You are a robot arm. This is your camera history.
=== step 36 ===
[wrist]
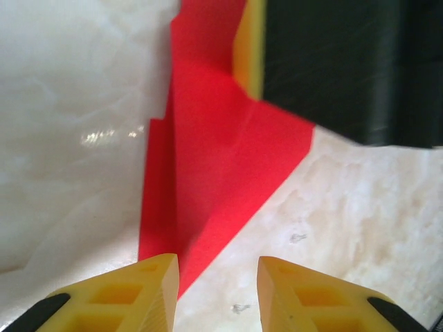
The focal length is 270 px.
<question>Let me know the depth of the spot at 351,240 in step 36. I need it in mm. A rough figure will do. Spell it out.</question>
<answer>Two hundred two millimetres</answer>
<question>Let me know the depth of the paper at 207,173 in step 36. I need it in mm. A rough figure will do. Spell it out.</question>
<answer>One hundred twenty-four millimetres</answer>
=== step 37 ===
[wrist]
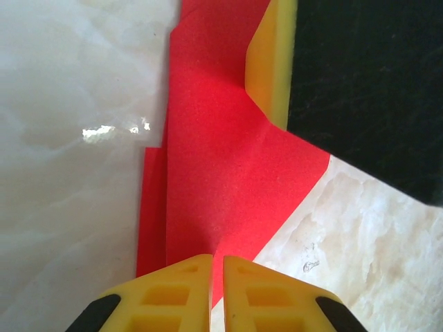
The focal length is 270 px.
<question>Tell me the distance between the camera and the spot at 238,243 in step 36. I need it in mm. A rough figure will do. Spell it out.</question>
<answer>One hundred forty-two millimetres</answer>
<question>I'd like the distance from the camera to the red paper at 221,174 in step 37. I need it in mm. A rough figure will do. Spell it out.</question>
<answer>One hundred six millimetres</answer>
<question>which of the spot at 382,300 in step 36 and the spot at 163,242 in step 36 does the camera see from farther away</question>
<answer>The spot at 163,242 in step 36</answer>
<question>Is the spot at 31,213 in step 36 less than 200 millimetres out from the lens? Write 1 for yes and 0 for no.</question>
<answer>1</answer>
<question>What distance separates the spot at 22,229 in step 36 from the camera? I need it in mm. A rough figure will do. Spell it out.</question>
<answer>Ninety millimetres</answer>
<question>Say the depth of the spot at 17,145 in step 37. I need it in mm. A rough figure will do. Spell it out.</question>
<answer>Seventy-one millimetres</answer>
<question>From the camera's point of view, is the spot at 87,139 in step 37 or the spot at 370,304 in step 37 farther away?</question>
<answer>The spot at 370,304 in step 37</answer>
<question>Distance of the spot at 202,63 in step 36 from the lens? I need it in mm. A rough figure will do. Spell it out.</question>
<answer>One hundred fifteen millimetres</answer>
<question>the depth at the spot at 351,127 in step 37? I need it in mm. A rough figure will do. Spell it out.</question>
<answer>Forty-five millimetres</answer>
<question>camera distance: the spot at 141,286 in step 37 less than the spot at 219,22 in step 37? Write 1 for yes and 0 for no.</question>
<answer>1</answer>
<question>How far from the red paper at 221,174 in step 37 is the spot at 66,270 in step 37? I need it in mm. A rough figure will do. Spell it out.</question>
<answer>Sixty-one millimetres</answer>
